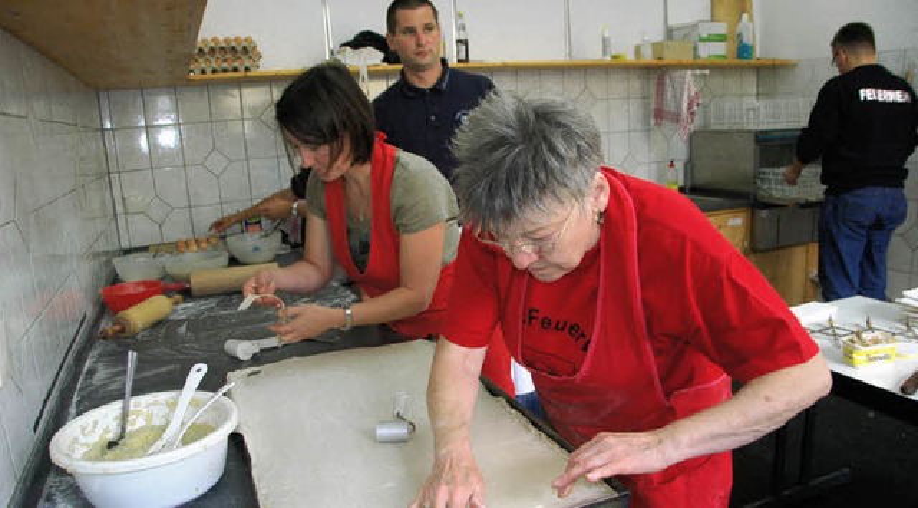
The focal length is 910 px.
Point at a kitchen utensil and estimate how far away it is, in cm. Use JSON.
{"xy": [126, 398], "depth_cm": 170.4}
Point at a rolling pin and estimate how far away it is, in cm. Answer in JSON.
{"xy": [224, 279], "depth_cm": 283.1}
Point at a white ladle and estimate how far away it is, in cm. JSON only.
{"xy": [180, 406], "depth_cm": 171.0}
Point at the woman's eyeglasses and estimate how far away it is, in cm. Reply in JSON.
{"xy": [524, 246], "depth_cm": 162.0}
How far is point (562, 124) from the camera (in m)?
1.551
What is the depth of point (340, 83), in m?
2.128
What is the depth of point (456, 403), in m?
1.743
